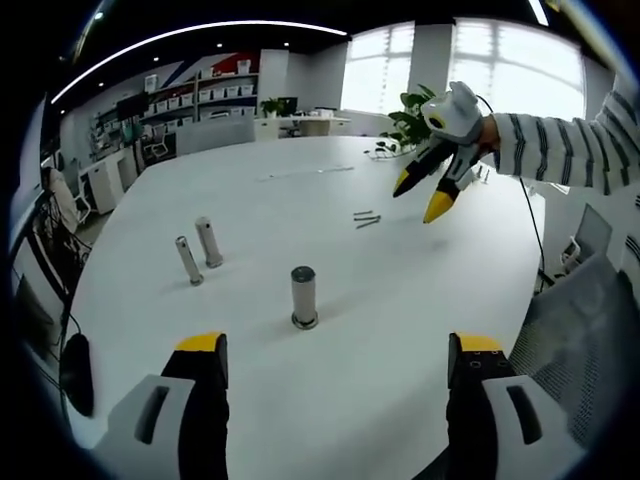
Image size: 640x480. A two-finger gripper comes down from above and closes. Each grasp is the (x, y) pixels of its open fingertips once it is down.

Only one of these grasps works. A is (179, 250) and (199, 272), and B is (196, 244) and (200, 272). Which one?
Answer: A

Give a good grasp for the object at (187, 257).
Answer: [[178, 262], [199, 258]]

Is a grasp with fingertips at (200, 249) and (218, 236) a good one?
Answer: Yes

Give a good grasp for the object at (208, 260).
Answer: [[195, 240], [221, 243]]

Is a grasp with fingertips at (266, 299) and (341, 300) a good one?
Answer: Yes

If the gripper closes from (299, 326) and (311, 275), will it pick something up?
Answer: Yes

